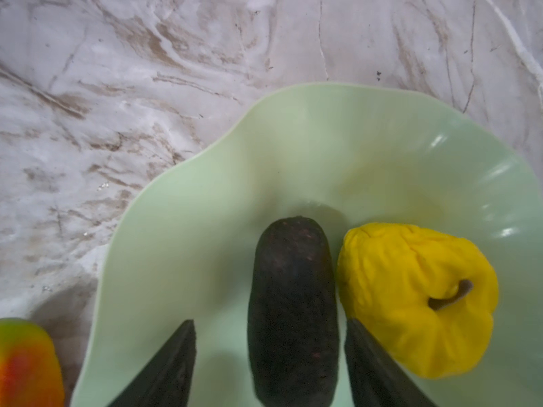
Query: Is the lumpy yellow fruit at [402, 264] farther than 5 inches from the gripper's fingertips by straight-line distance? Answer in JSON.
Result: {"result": false}
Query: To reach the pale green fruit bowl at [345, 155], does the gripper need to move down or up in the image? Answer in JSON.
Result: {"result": "up"}
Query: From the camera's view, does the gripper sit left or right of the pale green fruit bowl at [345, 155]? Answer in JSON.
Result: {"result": "left"}
